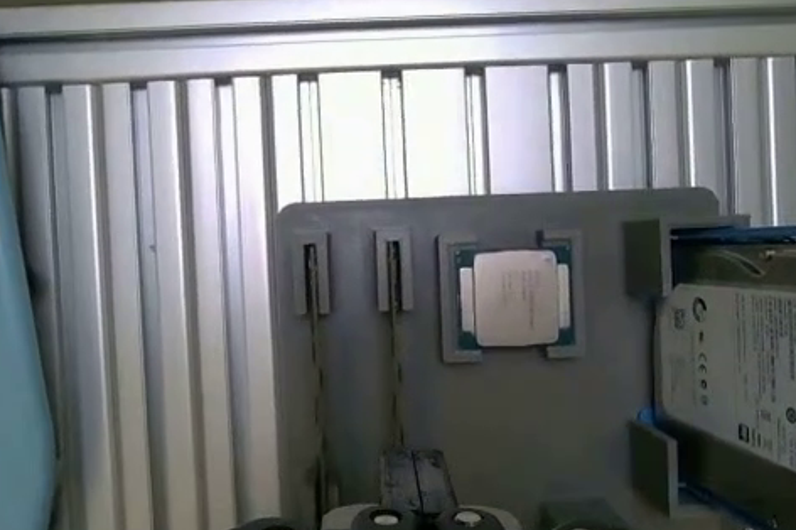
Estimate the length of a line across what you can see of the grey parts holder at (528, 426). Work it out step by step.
Actual span ≈ 17.5 cm
Edges: (279, 375), (651, 375)
Span in the image = 651 - 279 = 372 px
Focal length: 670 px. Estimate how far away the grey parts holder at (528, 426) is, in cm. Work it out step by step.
Distance from the camera = focal length * actual span / span in the image = 670 * 17.5 / 372 = 31.5 cm
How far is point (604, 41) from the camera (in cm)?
32.0
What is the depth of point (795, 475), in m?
0.21
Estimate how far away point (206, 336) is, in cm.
32.0
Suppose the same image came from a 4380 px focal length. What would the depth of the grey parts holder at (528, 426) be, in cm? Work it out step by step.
Distance from the camera = focal length * actual span / span in the image = 4380 * 17.5 / 372 = 206.0 cm
